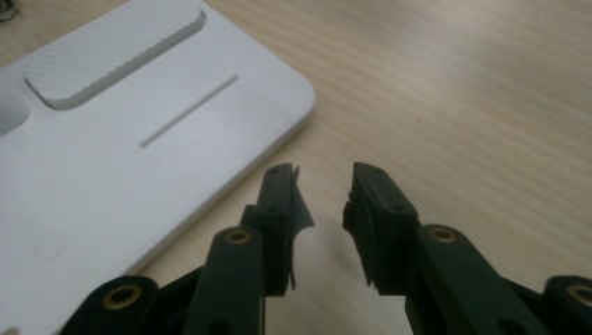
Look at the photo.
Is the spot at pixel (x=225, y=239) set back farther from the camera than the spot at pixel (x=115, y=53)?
No
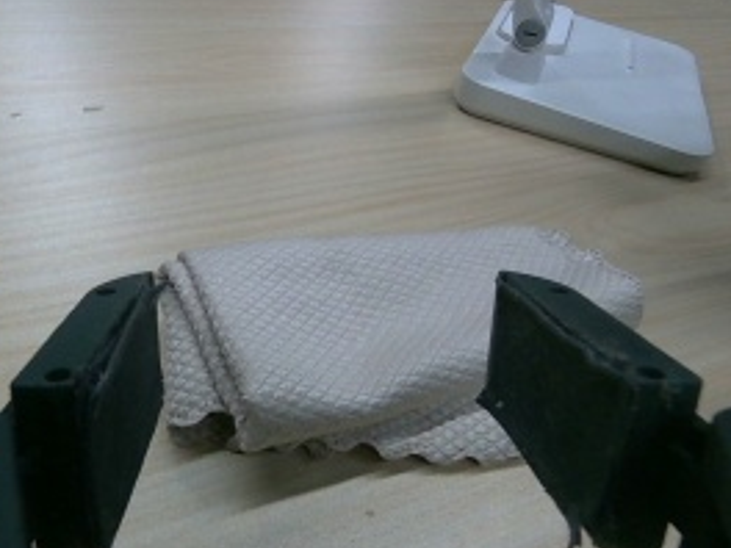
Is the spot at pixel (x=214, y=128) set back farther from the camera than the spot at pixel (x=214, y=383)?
Yes
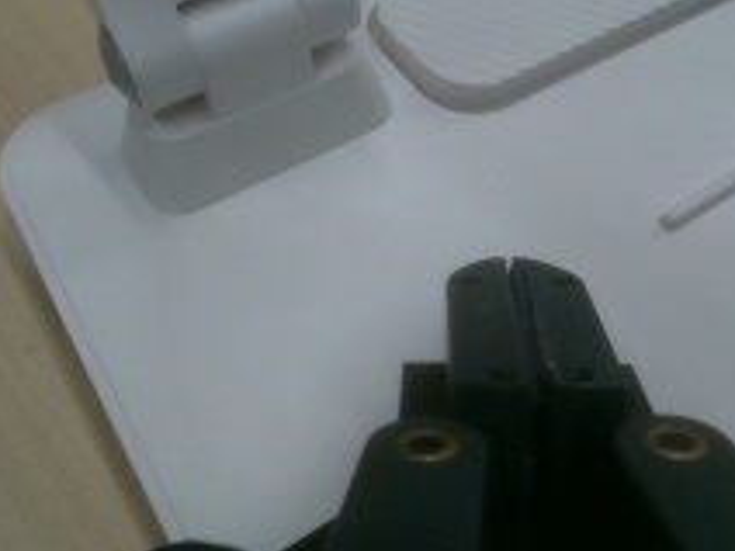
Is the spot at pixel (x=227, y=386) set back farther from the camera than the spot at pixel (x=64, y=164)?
No
